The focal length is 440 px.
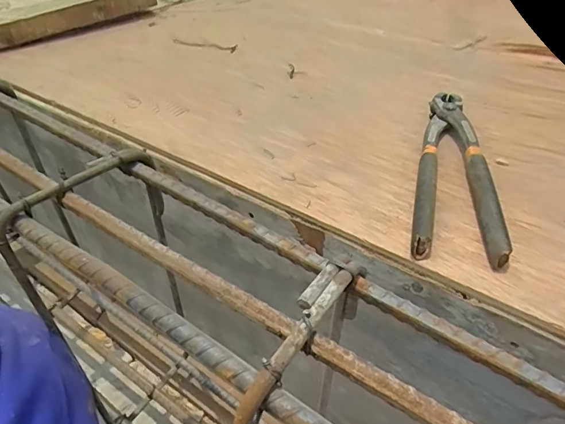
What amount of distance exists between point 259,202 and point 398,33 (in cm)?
44.7

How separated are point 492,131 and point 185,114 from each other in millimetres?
302

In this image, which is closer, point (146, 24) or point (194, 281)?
point (194, 281)

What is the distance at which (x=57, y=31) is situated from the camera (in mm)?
634

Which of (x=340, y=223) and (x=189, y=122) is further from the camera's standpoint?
(x=189, y=122)

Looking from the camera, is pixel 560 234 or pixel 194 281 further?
pixel 560 234

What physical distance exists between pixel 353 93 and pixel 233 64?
0.161 meters

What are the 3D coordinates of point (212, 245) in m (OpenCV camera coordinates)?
(-0.066, 0.032, 0.413)

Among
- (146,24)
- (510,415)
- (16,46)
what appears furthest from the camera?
(146,24)

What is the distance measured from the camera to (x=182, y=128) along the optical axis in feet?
1.386

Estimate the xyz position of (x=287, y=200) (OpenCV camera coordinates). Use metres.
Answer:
(0.004, -0.008, 0.331)

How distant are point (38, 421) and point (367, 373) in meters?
0.229

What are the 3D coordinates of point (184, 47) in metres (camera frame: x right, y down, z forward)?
(-0.134, -0.223, 0.594)

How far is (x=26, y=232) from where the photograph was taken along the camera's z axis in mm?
263

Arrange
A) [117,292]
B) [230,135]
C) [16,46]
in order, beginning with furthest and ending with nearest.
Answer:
[16,46]
[230,135]
[117,292]

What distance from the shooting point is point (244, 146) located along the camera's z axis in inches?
15.44

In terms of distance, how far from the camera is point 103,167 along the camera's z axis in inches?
11.95

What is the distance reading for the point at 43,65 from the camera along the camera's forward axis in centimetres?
57.8

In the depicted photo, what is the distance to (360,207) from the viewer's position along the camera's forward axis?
32.5 centimetres

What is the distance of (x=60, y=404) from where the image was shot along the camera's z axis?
0.998 ft

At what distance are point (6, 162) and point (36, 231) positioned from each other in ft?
0.260

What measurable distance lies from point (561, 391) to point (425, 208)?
0.132 meters

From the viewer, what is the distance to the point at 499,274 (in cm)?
27.2
